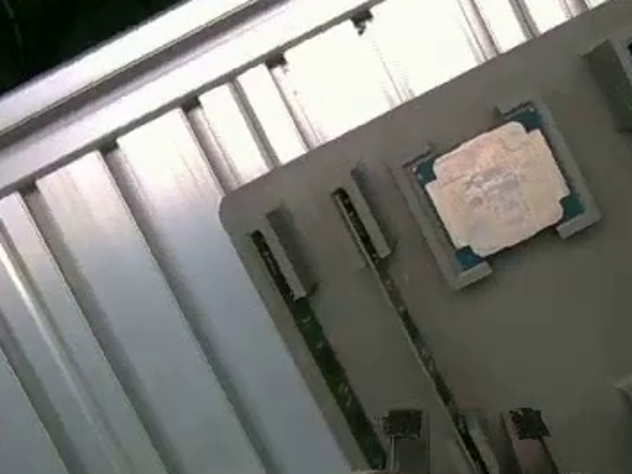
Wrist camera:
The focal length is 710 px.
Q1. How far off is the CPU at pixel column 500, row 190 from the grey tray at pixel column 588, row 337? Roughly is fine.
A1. 7 cm

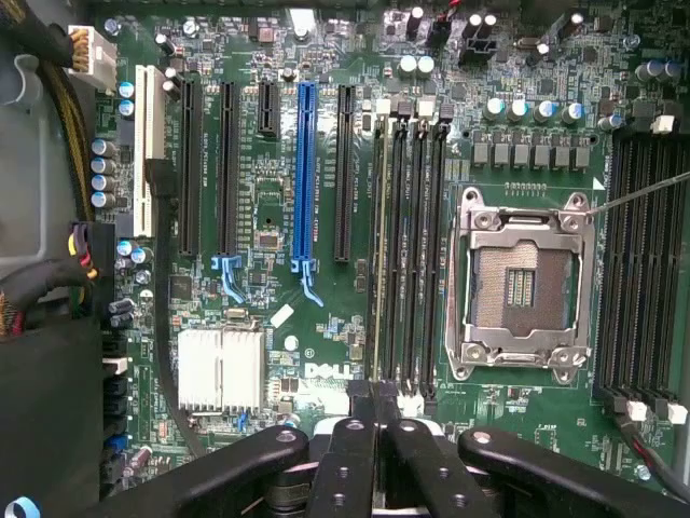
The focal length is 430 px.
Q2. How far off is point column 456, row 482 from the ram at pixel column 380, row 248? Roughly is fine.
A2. 16 cm

